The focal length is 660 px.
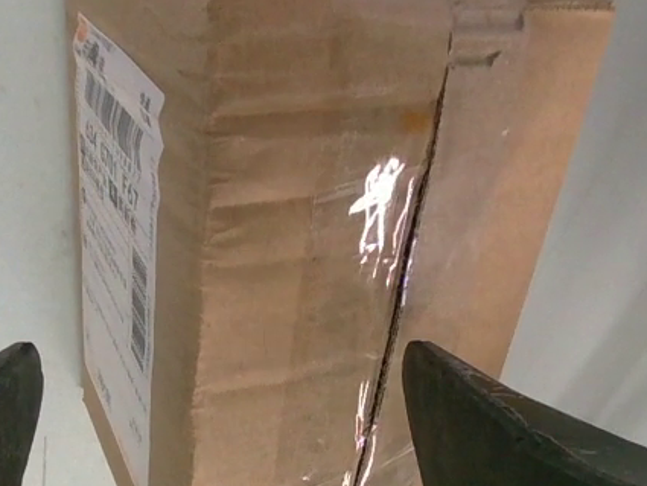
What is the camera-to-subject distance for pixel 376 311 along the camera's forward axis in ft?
0.50

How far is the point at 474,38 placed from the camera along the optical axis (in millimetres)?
131

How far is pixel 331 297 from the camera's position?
14.1 centimetres

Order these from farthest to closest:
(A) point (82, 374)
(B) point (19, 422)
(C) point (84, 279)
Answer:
(A) point (82, 374)
(C) point (84, 279)
(B) point (19, 422)

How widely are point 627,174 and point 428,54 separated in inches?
13.25

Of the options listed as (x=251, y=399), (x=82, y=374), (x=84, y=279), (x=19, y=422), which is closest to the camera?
(x=19, y=422)

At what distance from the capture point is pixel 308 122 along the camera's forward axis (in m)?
0.12

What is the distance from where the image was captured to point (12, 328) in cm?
23.2

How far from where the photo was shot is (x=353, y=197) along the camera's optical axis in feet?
0.43

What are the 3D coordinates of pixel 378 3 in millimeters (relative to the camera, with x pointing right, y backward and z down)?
(9, -117, -41)

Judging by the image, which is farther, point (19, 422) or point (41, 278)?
point (41, 278)

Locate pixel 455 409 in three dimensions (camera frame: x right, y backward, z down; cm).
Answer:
(2.2, -11.6, 2.9)

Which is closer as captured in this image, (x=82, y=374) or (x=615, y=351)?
(x=82, y=374)

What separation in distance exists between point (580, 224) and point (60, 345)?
31.4 centimetres

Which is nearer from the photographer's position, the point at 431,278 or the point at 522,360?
the point at 431,278

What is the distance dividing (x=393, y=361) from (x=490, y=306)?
30 mm

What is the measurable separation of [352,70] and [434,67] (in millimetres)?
19

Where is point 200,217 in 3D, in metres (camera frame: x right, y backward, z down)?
(-0.023, -0.117, -0.005)

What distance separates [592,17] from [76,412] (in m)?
0.23

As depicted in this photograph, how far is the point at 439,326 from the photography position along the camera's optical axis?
0.17 meters

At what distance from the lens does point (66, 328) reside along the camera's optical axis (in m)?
0.24

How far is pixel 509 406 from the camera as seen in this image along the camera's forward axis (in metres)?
0.11

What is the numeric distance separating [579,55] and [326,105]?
62 millimetres
